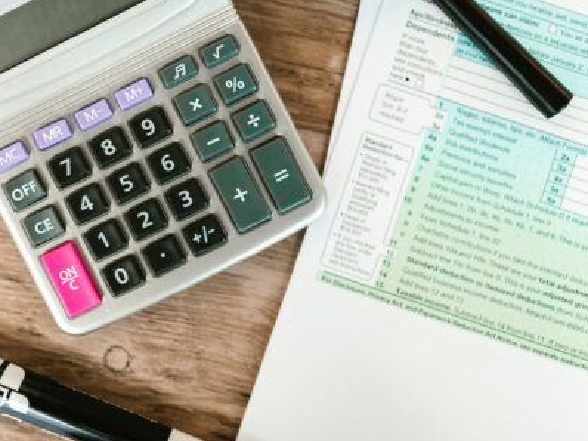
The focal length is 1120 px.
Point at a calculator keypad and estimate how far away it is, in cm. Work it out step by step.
Location: (151, 176)
Opposite edges: (27, 238), (272, 114)
Size in pixels = sqrt((272 - 27)^2 + (238 - 114)^2) = 275 px
Actual size: about 10.3 cm
Depth = focal length * actual size / size in pixels = 1120 * 10.3 / 275 = 41.9 cm
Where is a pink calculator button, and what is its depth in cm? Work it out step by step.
Location: (71, 280)
Opposite edges: (56, 247), (84, 311)
Size in pixels = sqrt((84 - 56)^2 + (311 - 247)^2) = 70 px
Actual size: about 2.6 cm
Depth = focal length * actual size / size in pixels = 1120 * 2.6 / 70 = 41.6 cm
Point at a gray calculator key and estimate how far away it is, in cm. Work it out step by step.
Location: (240, 196)
Opposite edges: (225, 163), (256, 227)
Size in pixels = sqrt((256 - 225)^2 + (227 - 163)^2) = 71 px
Actual size: about 2.6 cm
Depth = focal length * actual size / size in pixels = 1120 * 2.6 / 71 = 41.0 cm
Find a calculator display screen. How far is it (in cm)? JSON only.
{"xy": [67, 11], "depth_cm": 41.7}
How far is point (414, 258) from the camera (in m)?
0.447
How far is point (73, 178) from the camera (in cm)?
41.8
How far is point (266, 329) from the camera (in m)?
0.449
